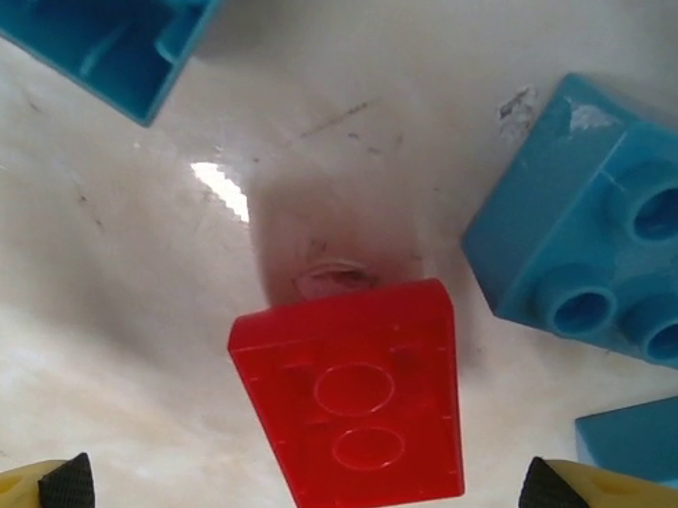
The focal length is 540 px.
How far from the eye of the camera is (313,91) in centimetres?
7.9

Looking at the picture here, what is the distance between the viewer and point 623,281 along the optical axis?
8.1 cm

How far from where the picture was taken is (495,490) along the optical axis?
14.4 centimetres

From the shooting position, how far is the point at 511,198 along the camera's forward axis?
0.278 feet

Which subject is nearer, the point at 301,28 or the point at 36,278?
the point at 301,28

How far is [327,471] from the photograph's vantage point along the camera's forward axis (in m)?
0.095

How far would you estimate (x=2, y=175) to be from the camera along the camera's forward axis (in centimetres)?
8.3

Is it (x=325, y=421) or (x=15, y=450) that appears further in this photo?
(x=15, y=450)

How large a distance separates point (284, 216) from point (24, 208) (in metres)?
0.043

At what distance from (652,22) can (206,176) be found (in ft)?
0.219

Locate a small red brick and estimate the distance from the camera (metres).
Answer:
(352, 395), 0.084 metres

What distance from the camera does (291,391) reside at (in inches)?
3.26

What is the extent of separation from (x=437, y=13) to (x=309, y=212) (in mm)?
35

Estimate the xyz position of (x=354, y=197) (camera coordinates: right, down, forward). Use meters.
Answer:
(0.002, -0.009, 0.090)

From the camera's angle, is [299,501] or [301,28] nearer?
[301,28]

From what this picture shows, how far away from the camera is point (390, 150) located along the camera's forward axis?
3.37 inches

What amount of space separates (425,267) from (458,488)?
0.136 ft

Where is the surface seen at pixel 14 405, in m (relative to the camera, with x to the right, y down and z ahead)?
(-0.072, 0.034, 0.114)
